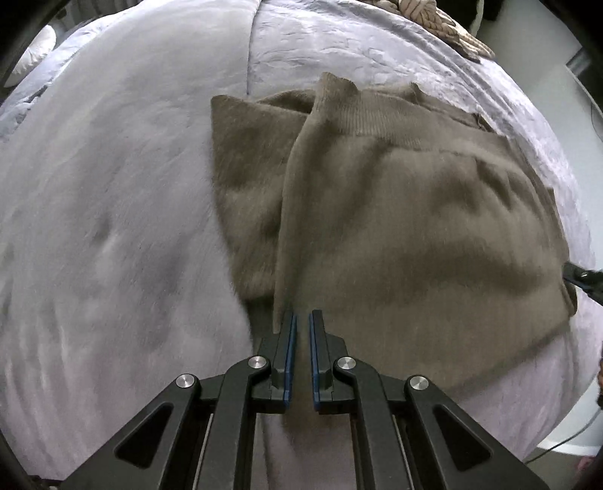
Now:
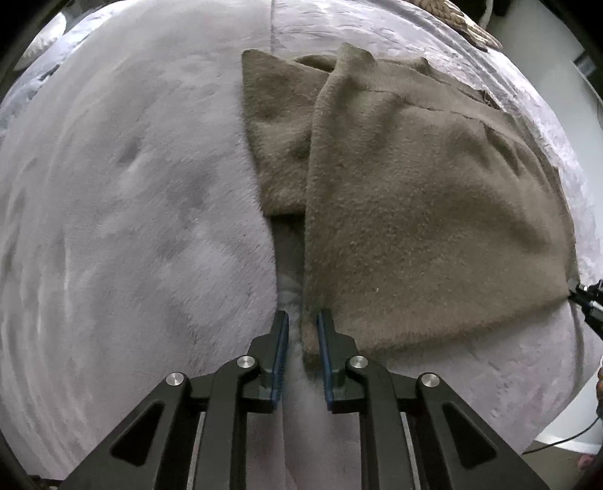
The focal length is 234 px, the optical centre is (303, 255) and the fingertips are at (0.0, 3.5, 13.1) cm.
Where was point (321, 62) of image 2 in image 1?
[300, 100]
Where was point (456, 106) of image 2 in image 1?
[445, 141]
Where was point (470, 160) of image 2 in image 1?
[457, 210]
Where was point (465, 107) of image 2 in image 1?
[456, 141]
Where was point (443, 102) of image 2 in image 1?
[431, 138]
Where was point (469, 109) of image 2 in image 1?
[460, 141]
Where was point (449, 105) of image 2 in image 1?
[438, 141]
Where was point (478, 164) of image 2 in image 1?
[464, 212]
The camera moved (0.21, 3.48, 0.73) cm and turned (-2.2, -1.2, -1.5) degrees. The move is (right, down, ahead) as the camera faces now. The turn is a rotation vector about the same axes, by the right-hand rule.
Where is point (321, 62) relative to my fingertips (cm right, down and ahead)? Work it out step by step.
Match in image 1: (300, 100)
Lens distortion: too large to triangulate
Depth ≈ 16.2 cm
Right of the camera ≈ 1.7 cm
Down from the camera ≈ -18.0 cm
From the fingertips = (right, down, depth) − fingertips = (1.7, -18.0, 16.2) − (0.0, 3.5, 13.1) = (1.7, -21.5, 3.1) cm
Is that point where the fingertips would close? no
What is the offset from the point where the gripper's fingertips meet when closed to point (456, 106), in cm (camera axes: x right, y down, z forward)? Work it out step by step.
Match in image 1: (445, 141)
Lens distortion: too large to triangulate
Depth ≈ 16.4 cm
Right of the camera ≈ 15.8 cm
Down from the camera ≈ -15.4 cm
From the fingertips = (right, down, depth) − fingertips = (15.8, -15.4, 16.4) − (0.0, 3.5, 13.1) = (15.8, -18.9, 3.3) cm
Is that point where the fingertips would close? no
